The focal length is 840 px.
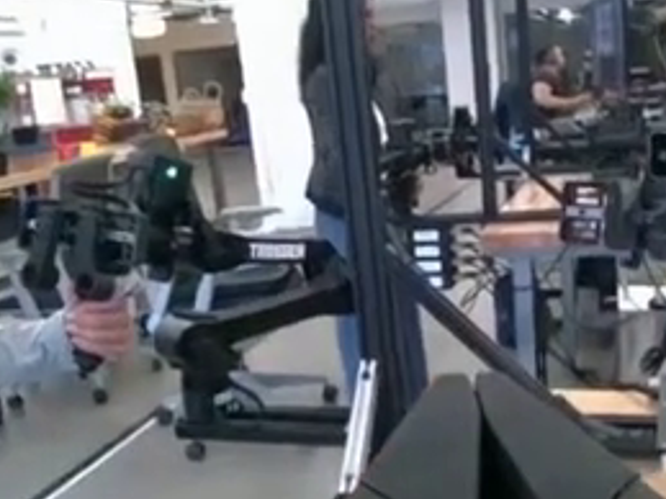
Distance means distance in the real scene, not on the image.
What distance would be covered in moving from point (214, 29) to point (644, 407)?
445.7cm

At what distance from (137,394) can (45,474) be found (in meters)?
0.68

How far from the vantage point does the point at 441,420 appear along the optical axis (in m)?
0.08

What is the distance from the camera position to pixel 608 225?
736mm

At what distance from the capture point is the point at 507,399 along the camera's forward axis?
0.299 ft

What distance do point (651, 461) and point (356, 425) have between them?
30.9cm

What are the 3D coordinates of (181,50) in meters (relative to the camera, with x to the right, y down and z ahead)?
(-0.886, -1.181, 4.999)

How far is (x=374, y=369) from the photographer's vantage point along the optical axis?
2.965 ft

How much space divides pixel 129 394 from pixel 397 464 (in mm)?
3701

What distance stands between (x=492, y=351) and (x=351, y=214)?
0.692 feet

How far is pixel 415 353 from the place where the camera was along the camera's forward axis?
0.93m

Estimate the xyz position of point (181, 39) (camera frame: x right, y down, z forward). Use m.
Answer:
(-0.884, -1.240, 4.993)

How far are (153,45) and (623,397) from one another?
451.2cm

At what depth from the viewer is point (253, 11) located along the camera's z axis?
15.524 feet

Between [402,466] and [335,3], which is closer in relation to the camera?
[402,466]

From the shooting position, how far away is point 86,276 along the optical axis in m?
0.86

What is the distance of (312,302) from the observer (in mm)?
1048

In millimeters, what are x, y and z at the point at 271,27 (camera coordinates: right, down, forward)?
(-337, -1262, 4746)

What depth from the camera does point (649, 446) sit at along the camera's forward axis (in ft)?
2.69
